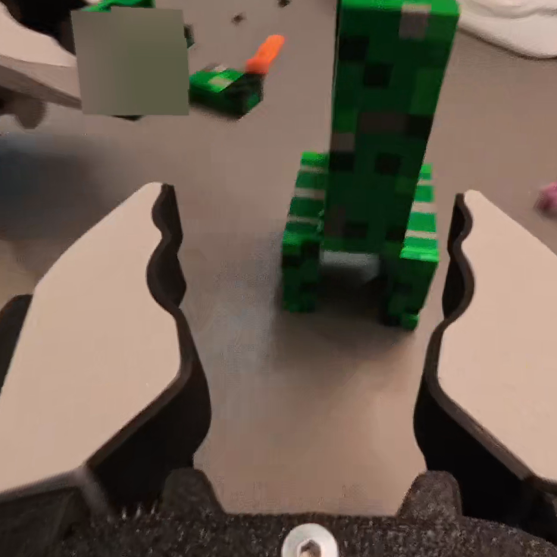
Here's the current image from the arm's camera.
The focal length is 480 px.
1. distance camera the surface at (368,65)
About 13.2 cm
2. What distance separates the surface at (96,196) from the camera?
About 28.5 cm
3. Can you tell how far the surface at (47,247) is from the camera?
About 26.0 cm
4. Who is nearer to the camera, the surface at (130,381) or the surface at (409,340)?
The surface at (130,381)
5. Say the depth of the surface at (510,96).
About 36.1 cm
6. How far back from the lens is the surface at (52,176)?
About 29.7 cm
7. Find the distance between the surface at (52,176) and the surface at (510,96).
About 34.2 cm
